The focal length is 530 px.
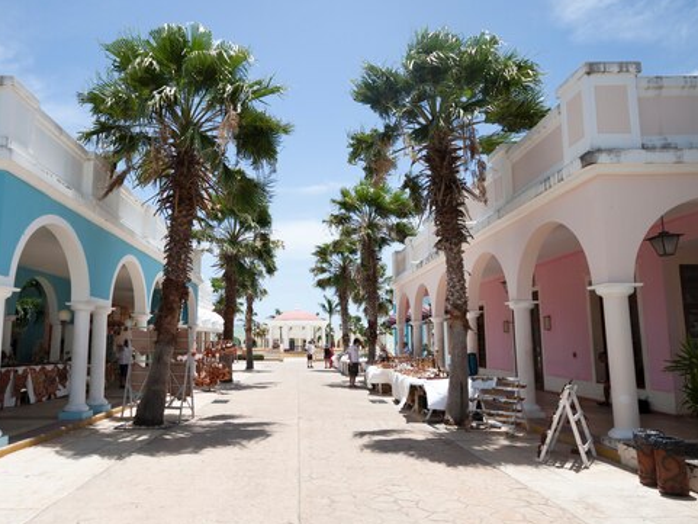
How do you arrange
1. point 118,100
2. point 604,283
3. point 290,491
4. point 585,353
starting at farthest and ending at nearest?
1. point 585,353
2. point 118,100
3. point 604,283
4. point 290,491

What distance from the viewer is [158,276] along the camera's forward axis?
17.2 meters

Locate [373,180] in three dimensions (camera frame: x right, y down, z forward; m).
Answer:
(0.54, -1.84, 12.20)

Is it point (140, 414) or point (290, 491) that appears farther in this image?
point (140, 414)

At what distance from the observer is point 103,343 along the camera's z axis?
11.7 metres

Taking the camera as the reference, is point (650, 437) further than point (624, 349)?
No

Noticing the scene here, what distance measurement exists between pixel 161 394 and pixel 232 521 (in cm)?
609

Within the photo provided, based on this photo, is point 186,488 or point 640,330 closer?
point 186,488

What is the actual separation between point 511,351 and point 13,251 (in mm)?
15761

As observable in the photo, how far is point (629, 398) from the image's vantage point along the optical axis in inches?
316

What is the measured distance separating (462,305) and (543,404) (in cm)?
472

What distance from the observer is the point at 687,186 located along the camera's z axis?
8.43 meters

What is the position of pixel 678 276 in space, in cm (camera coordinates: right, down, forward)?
(700, 31, 1201)

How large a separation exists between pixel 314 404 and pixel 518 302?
622 cm

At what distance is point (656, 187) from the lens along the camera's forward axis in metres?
8.37

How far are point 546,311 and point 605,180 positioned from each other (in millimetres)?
9076

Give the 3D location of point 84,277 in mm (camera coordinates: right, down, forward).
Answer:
(-5496, 331, 10725)

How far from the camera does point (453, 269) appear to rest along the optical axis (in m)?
10.7

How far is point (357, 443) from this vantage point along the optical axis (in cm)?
889

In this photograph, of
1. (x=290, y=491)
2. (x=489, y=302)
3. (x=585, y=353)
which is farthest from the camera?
(x=489, y=302)

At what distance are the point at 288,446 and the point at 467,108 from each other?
7.29 metres

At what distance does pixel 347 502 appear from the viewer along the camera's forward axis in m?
5.65

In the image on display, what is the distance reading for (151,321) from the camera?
87.1ft
